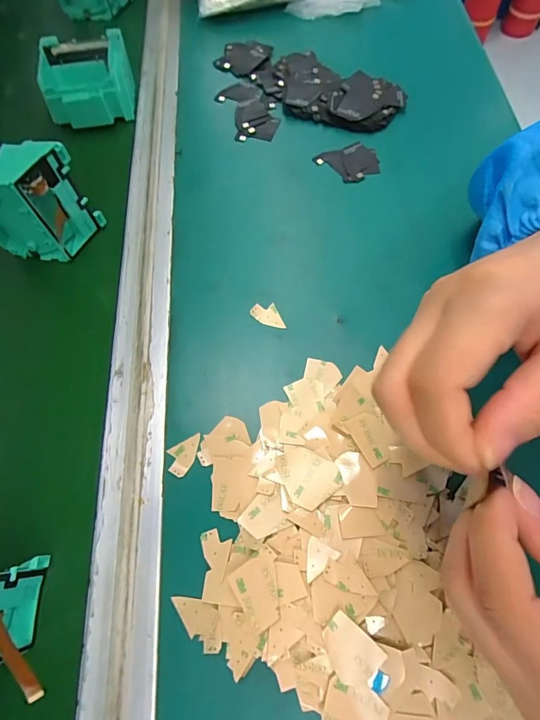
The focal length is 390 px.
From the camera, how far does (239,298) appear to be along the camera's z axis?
27.9cm

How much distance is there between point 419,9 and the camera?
1.356 ft

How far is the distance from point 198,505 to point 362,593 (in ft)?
0.319

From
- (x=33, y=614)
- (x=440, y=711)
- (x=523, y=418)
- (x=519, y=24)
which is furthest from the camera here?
(x=519, y=24)

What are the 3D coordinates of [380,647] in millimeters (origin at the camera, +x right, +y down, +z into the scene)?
(52, 136, 184)

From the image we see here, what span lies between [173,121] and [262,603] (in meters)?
0.379

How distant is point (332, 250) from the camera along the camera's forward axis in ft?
0.984

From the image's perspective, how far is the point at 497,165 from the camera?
23.2cm

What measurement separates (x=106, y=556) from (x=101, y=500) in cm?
3.1

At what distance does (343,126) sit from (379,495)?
0.306 m

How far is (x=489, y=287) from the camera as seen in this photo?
12.9cm

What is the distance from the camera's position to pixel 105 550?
8.53 inches

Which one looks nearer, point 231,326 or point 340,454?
point 340,454

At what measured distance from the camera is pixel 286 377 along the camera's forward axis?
25.2 centimetres

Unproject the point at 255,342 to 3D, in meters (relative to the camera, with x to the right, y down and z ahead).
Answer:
(-0.009, -0.012, 0.264)

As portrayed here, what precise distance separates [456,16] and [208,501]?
52.0cm

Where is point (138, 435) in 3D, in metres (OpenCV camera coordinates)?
(-0.081, 0.047, 0.239)

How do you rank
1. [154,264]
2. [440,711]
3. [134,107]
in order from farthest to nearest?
1. [134,107]
2. [154,264]
3. [440,711]

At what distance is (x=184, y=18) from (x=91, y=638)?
542 mm

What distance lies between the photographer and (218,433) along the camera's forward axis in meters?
0.237

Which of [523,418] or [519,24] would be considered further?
[519,24]

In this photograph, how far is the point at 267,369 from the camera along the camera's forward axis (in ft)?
0.839

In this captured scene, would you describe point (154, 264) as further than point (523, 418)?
Yes
